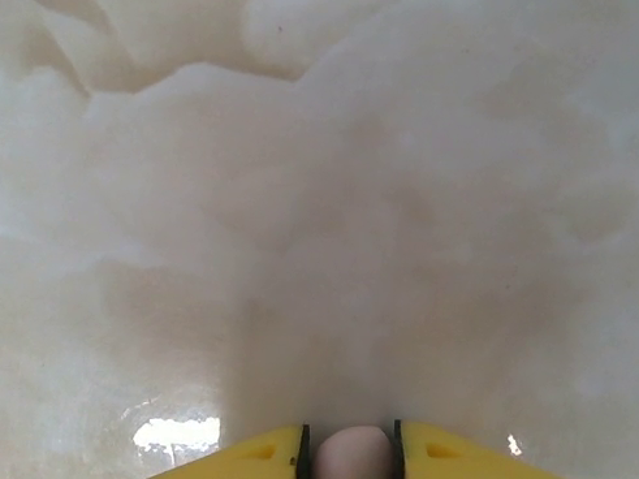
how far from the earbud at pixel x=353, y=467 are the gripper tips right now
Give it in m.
0.007 metres.
